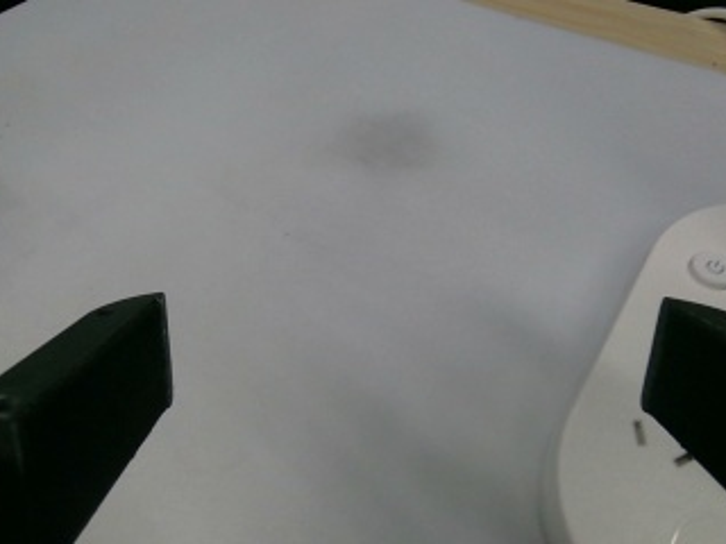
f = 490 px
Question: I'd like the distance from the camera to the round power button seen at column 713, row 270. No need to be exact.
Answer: 19 centimetres

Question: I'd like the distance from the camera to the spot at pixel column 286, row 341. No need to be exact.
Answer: 23 centimetres

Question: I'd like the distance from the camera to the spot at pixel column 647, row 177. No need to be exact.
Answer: 26 centimetres

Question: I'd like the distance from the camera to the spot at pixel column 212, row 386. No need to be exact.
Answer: 22 centimetres

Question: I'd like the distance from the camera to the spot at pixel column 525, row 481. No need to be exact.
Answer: 18 centimetres

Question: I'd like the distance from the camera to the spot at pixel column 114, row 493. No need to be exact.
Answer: 19 centimetres

